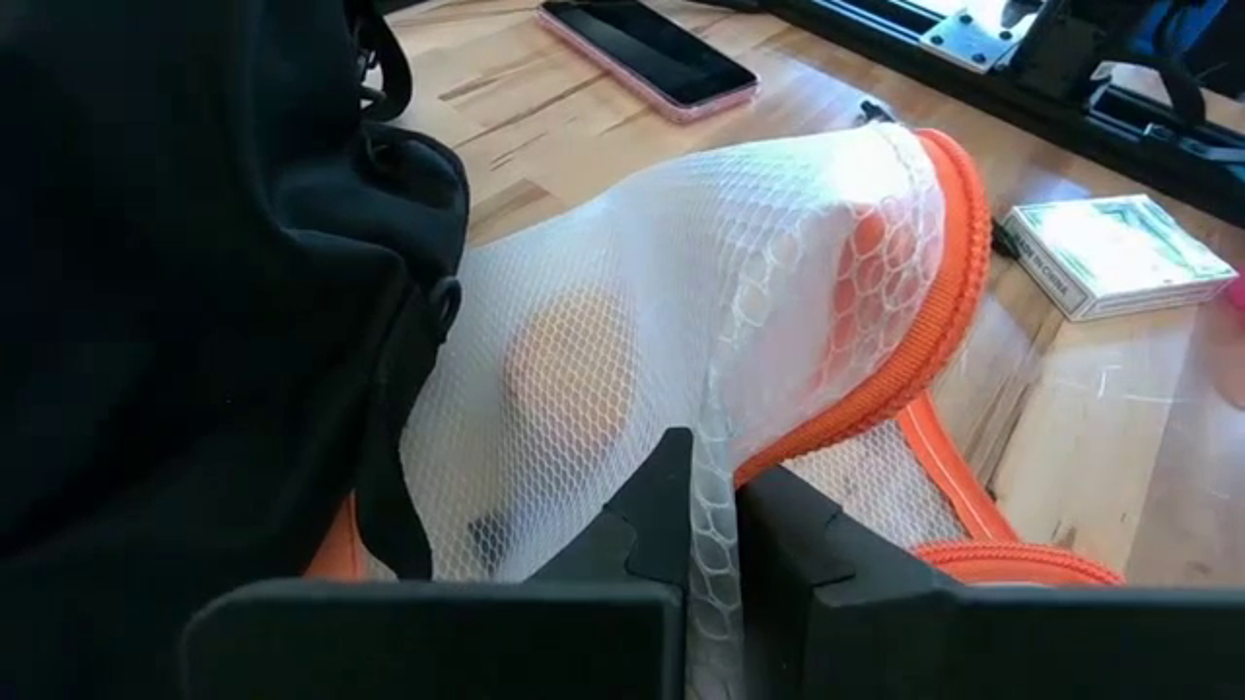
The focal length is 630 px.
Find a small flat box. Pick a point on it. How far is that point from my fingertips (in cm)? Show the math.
Where the fingertips would meet: at (686, 465), depth ≈ 11.0 cm
Small flat box: at (1109, 253), depth ≈ 31.6 cm
Forward = object depth - fingertip depth = 31.6 - 11.0 = 20.6 cm
Right of the fingertips ≈ 23.5 cm
Down from the fingertips ≈ -7.1 cm
Total distance = √(forward² + right² + down²) = √(20.6² + 23.5² + (-7.1)²) = 32.0 cm
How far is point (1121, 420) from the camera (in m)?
0.273
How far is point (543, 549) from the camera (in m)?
0.184
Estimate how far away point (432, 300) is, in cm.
20.8
